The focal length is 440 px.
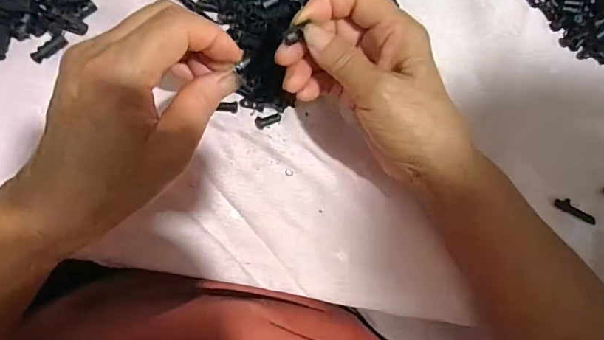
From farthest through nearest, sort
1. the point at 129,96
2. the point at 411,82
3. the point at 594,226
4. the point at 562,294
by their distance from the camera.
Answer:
1. the point at 594,226
2. the point at 562,294
3. the point at 411,82
4. the point at 129,96

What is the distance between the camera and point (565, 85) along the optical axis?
32.3 centimetres

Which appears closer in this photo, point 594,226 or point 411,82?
point 411,82

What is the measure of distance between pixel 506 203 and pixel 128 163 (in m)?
0.21

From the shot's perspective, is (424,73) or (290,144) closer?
(424,73)

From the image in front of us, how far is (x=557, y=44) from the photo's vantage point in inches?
12.86

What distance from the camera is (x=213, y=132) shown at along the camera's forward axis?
1.076ft

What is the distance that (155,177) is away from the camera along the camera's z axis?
0.24 meters

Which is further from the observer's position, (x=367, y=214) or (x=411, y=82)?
(x=367, y=214)

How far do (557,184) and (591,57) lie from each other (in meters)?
0.11

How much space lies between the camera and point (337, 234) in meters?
0.32

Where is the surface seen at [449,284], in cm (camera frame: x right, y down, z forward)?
(10.6, 8.2, 30.7)

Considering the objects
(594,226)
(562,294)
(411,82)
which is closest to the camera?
(411,82)

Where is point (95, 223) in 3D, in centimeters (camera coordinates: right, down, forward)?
(-9.8, 2.6, 22.6)

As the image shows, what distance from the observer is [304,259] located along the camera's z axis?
1.063 feet

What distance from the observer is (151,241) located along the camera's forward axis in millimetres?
327

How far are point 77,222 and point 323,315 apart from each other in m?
0.19

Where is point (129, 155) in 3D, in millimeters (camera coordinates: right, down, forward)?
(-82, -7, 224)

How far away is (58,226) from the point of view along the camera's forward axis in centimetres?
22.5

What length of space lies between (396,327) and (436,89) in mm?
231

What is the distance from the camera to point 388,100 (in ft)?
0.78

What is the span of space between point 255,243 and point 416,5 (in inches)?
8.61

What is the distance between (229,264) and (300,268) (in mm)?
51
